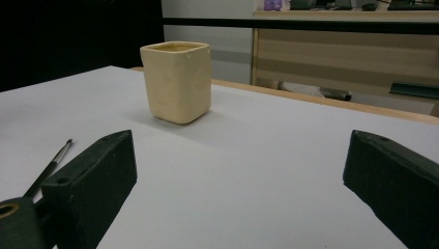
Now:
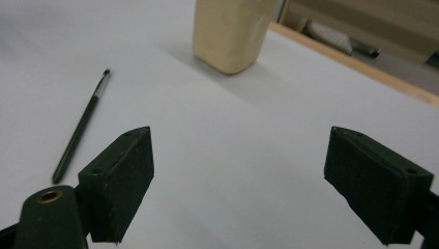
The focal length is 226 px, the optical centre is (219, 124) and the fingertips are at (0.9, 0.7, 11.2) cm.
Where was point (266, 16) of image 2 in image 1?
[204, 69]
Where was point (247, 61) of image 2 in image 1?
[199, 110]
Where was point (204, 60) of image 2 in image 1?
[161, 117]
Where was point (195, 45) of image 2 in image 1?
[151, 107]
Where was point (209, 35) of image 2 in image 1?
[158, 94]
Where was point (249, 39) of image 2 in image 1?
[192, 90]
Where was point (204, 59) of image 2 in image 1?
[161, 117]
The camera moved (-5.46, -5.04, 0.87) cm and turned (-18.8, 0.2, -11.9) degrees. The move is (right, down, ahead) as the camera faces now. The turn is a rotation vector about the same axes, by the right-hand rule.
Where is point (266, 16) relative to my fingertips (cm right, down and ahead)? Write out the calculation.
Match in image 1: (204, 69)
Lens distortion: small
Without the rotation = (204, 69) rotated by (18.8, -0.2, 11.9) degrees = (223, -22)
Shift in x = 223 − 266 = -43 px
Pixels from centre = 223 − 219 = 4 px
Depth = (focal length × move right − pixels from centre × move ahead) ÷ shift = (226 × (-5.46) − 4 × 0.87) ÷ (-43) = (-1233.96 − 3.48) ÷ (-43) = -1237.44 ÷ (-43) = 28.8 cm
Right of the camera ≈ 6.1 cm
Down from the camera ≈ -13.9 cm
From the fingertips = (right, down, depth) − fingertips = (6.1, -13.9, 28.8) − (0.9, 0.7, 11.2) = (5.2, -14.6, 17.6) cm
Is that point where the fingertips would close? no
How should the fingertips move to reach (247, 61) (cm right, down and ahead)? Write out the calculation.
Match in image 1: (199, 110)
Lens distortion: small
Without the rotation = (199, 110) rotated by (18.8, -0.2, 11.9) degrees = (208, 27)
Shift in x = 208 − 247 = -39 px
Pixels from centre = 208 − 219 = -11 px
Depth = (focal length × move right − pixels from centre × move ahead) ÷ shift = (226 × (-5.46) − (-11) × 0.87) ÷ (-39) = (-1233.96 − (-9.57)) ÷ (-39) = -1224.39 ÷ (-39) = 31.4 cm
Right of the camera = (x − centre x) × depth ÷ focal length = (247 − 219) × 31.4 ÷ 226 = 3.9 cm
Down from the camera = (y − centre y) × depth ÷ focal length = (61 − 124) × 31.4 ÷ 226 = -8.8 cm
From the fingertips = (right, down, depth) − fingertips = (3.9, -8.8, 31.4) − (0.9, 0.7, 11.2) = (3.0, -9.5, 20.2) cm
Is that point where the fingertips would close? no
